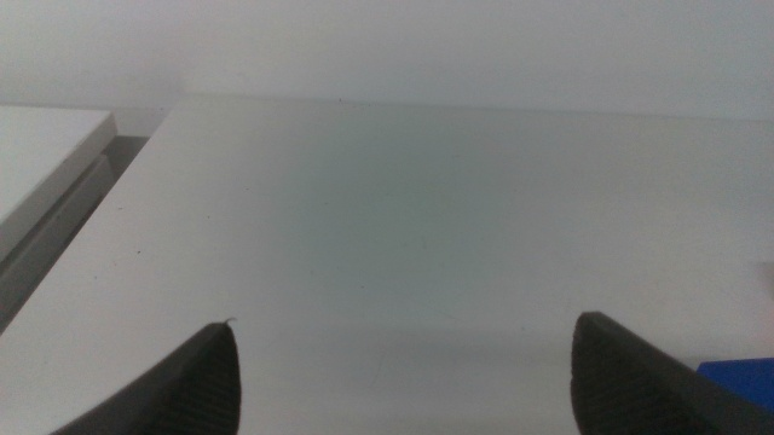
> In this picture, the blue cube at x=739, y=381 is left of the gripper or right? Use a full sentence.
For alignment with the blue cube at x=739, y=381, the direction of travel is right.
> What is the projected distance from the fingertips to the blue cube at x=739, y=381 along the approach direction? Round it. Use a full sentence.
Counting only the direction the gripper points, the blue cube at x=739, y=381 is ahead of the jaw tips by 0.11 m.
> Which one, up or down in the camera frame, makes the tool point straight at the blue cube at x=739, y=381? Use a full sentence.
In image space, the end effector points at the blue cube at x=739, y=381 after moving down.
